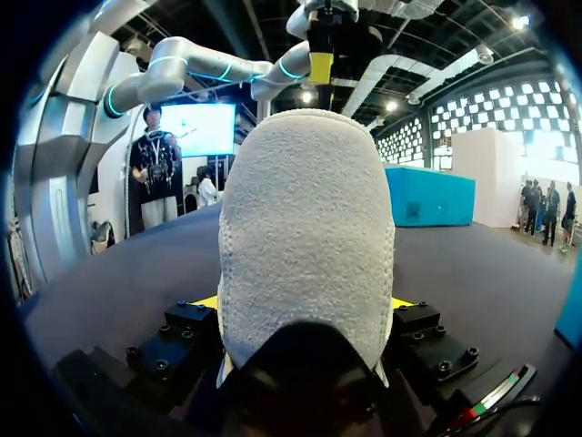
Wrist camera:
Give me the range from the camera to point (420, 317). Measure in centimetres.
6.5cm
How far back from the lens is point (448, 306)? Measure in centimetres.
12.9cm
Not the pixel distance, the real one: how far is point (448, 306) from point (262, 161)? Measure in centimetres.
19.3cm
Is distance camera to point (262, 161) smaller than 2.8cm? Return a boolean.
False
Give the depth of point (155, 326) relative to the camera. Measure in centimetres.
10.4cm
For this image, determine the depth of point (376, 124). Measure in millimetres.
6221mm
